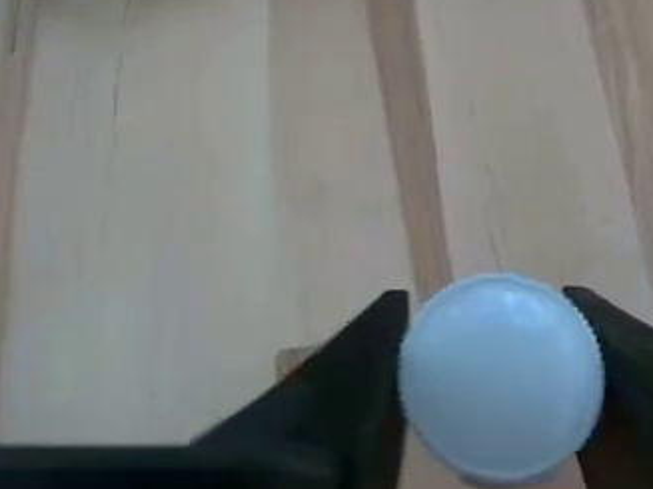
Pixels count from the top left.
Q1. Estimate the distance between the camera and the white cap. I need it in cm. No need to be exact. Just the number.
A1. 8

